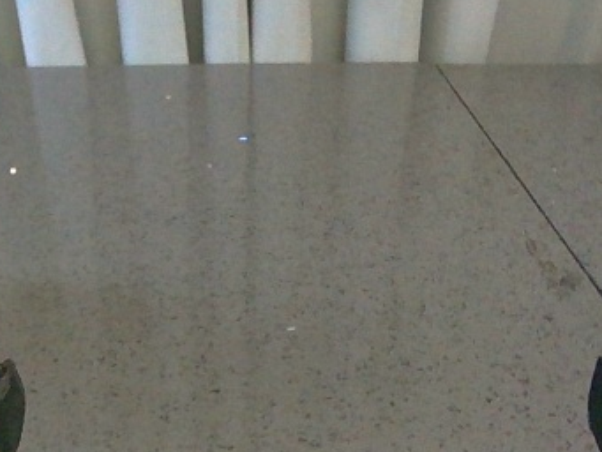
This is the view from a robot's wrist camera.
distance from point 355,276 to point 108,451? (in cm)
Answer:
17.1 centimetres
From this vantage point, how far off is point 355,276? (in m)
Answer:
0.398 metres
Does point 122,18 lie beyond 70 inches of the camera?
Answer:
no
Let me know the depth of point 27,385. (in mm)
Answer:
312 millimetres
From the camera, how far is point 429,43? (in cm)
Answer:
72.9 centimetres
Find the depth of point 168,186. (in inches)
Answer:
18.9 inches
